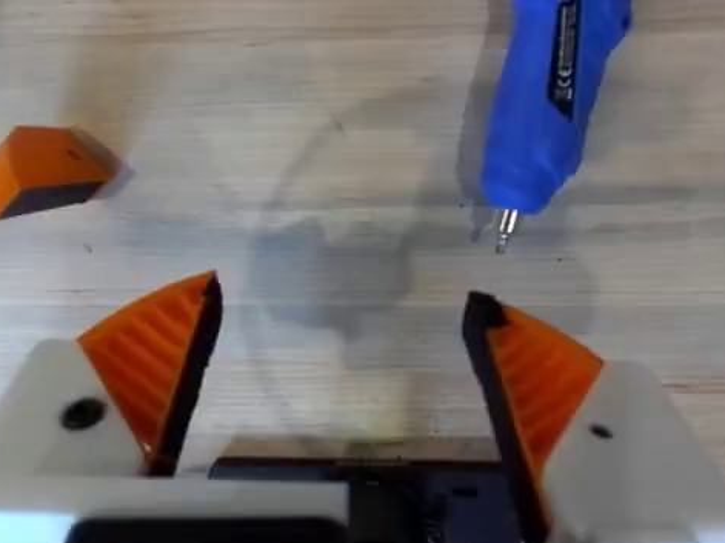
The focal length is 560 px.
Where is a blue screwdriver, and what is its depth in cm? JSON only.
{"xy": [545, 96], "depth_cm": 25.6}
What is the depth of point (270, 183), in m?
0.31
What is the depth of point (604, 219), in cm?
30.8
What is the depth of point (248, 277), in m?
0.33
